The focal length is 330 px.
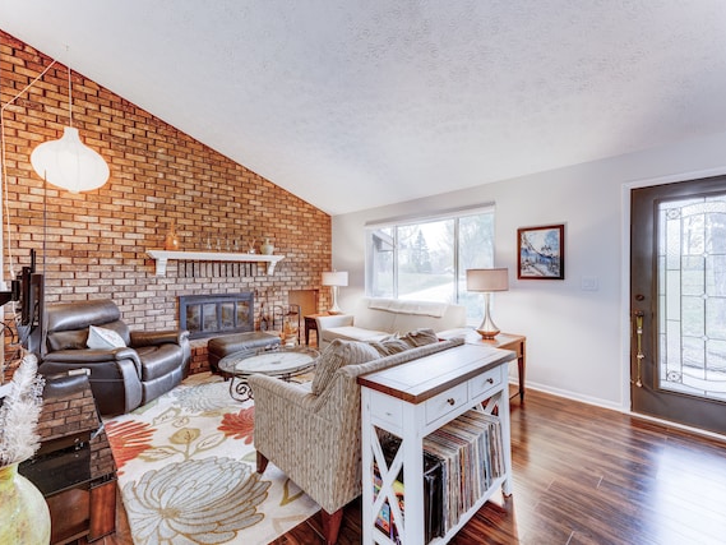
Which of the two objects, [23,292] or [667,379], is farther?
[667,379]

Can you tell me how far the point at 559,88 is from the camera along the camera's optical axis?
93.2 inches

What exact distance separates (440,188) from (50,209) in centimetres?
429

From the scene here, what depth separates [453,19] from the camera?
2.06 metres

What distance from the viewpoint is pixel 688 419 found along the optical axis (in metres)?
2.54

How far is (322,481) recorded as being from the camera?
1.53 m

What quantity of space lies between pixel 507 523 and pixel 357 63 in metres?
3.16

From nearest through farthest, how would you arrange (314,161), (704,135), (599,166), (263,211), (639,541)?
(639,541), (704,135), (599,166), (314,161), (263,211)

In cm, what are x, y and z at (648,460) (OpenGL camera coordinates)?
(190, -124, -212)

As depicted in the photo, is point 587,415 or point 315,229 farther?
point 315,229

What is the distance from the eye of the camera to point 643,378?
2.76m

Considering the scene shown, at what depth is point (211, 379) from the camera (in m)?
3.91

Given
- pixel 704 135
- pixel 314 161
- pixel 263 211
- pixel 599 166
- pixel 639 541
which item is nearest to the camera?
pixel 639 541

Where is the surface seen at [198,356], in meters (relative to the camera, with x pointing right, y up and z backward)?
(-2.12, -1.09, -4.41)

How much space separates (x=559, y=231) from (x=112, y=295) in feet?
16.2

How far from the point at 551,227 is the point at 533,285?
61cm

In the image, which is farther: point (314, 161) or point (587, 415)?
point (314, 161)

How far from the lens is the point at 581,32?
1944mm

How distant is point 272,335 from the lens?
14.4 ft

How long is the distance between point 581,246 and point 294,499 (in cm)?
314

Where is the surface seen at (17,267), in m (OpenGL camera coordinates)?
(-3.46, 0.05, -3.50)

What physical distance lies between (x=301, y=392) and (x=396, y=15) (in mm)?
2374

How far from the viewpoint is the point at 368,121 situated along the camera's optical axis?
3.29m
